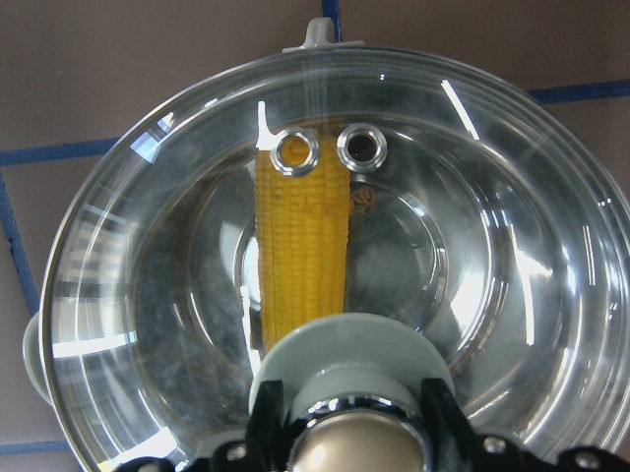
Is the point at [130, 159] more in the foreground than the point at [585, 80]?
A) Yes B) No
A)
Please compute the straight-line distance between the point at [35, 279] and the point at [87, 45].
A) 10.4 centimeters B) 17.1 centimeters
B)
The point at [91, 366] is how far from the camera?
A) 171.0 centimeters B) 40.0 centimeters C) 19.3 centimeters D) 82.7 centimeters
C)
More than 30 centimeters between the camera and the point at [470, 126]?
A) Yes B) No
B)
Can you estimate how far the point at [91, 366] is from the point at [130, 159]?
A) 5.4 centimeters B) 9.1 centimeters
B)
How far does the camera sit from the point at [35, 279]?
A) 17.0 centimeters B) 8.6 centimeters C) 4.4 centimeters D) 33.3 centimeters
D)
